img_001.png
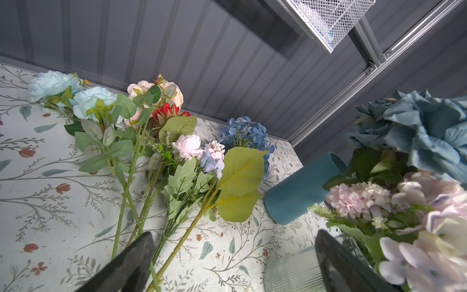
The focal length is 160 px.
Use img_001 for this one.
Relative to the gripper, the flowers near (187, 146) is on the left.
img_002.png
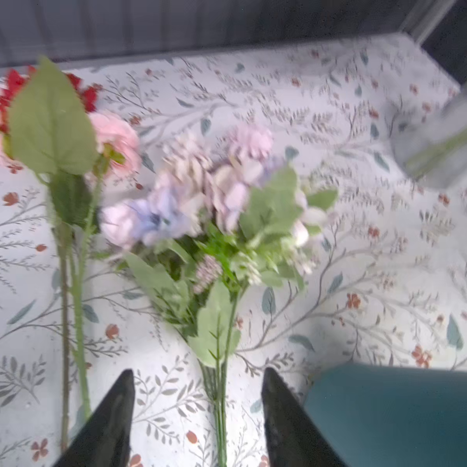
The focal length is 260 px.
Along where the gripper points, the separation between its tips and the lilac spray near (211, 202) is 11.5 centimeters.
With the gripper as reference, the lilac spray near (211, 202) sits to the right.
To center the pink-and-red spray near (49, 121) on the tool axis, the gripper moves 12.8 centimeters to the left and 6.7 centimeters up.
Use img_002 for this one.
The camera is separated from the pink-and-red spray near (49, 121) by 23.2 centimeters.
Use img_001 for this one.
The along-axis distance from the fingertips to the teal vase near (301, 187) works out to 24.2 centimeters.
